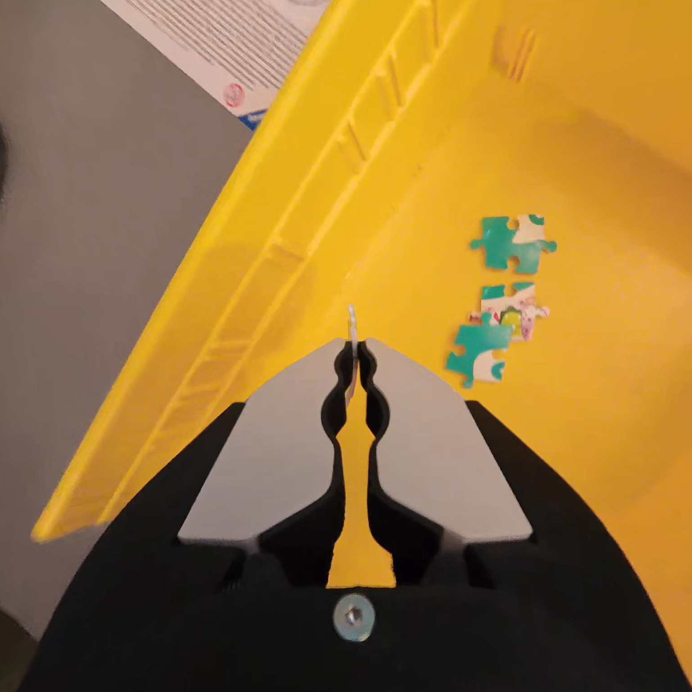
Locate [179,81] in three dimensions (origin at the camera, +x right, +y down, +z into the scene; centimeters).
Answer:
(-9.7, -15.5, 22.8)

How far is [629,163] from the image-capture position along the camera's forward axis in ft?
0.543

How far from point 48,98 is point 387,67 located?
253 mm

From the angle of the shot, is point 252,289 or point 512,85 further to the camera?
point 512,85

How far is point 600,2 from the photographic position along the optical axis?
0.427 feet

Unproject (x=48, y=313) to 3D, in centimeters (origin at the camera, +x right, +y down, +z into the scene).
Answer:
(-20.5, -2.2, 26.3)

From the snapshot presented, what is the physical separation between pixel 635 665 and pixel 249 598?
5.3 centimetres

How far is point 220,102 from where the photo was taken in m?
0.222

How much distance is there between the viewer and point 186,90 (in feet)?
0.745

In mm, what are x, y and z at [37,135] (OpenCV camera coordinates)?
(-202, -138, 257)

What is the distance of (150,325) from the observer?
11.8 centimetres

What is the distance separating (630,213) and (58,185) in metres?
0.336

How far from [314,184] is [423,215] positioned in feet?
0.259

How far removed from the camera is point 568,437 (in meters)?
0.175

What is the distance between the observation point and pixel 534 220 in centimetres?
17.4

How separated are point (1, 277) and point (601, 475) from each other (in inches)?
15.78

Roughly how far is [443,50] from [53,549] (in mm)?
392

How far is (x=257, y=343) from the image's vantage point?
16.7 centimetres

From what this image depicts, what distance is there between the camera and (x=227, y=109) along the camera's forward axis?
22.0 centimetres
